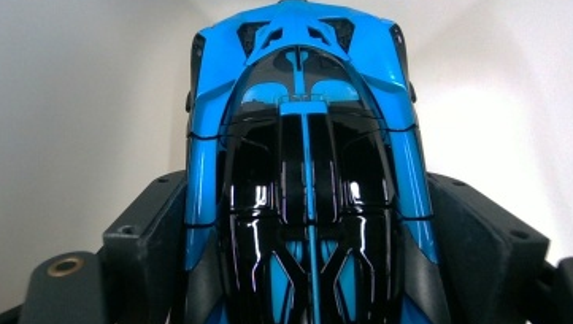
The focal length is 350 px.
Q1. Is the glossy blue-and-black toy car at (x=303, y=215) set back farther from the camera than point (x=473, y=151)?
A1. no

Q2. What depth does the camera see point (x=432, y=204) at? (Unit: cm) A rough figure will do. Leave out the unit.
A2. 8

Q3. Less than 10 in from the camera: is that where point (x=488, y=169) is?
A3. yes

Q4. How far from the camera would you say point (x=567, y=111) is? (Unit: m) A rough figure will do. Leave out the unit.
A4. 0.20

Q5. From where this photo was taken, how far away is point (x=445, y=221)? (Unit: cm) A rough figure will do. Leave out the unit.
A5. 8

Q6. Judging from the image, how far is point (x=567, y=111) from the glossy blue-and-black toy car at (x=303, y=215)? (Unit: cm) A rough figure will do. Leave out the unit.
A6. 20

